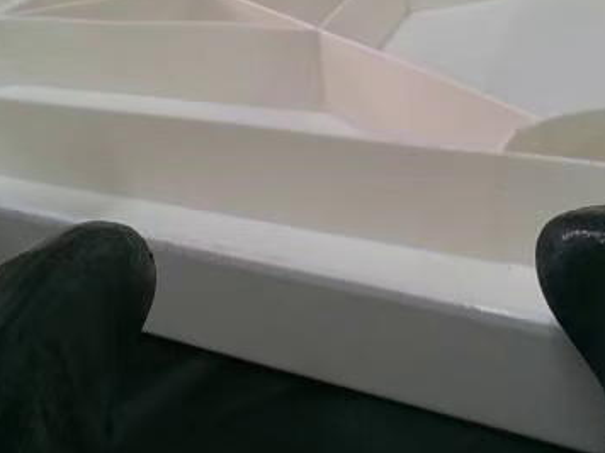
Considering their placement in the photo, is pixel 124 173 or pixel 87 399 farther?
pixel 124 173

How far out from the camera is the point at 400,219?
0.389 feet

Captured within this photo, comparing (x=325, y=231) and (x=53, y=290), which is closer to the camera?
(x=53, y=290)

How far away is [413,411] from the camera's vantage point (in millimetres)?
128

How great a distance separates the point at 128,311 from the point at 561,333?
59 millimetres

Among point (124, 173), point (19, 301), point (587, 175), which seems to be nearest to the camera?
point (19, 301)

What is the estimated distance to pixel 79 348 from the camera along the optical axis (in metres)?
0.075

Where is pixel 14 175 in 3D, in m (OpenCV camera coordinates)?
(-0.072, -0.013, 0.170)

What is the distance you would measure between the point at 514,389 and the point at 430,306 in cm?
1.9

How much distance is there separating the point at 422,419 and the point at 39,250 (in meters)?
0.076

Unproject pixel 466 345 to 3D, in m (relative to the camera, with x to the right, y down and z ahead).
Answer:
(0.025, 0.018, 0.109)

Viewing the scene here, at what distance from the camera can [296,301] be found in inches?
4.82

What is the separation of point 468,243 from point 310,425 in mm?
45

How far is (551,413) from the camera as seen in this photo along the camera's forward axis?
11.1cm

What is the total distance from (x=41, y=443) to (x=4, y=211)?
0.101m

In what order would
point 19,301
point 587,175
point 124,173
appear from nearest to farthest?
point 19,301
point 587,175
point 124,173

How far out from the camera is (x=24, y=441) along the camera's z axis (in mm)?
63

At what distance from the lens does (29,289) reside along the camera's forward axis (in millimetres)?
72

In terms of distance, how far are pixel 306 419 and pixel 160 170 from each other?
6.0cm

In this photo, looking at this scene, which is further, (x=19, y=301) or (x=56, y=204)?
(x=56, y=204)

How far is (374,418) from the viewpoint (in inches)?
5.07

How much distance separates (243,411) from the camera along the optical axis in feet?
0.445

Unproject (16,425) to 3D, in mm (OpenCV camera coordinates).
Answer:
(-26, 18, 62)
